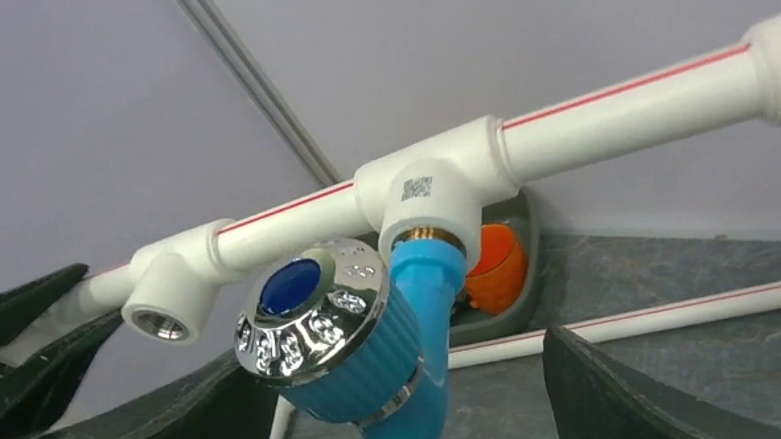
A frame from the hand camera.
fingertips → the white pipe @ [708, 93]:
12.1 centimetres
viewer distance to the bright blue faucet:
10.6 centimetres
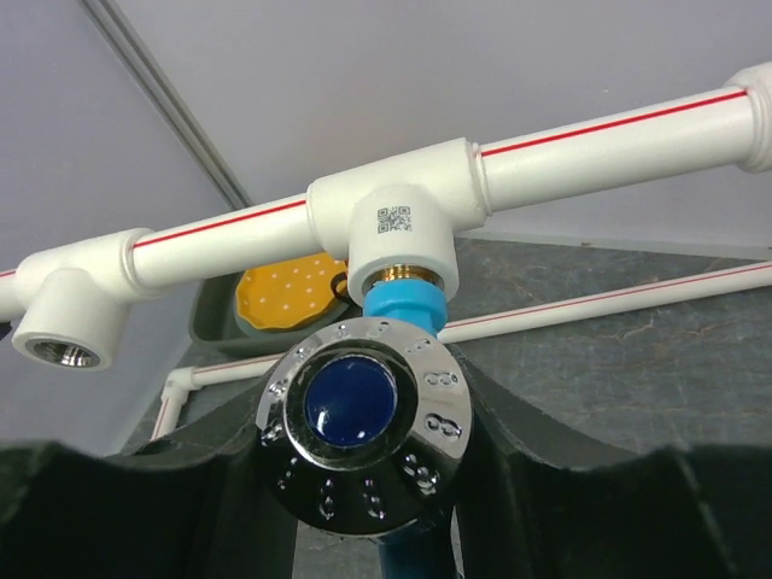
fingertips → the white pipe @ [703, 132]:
12.5 centimetres
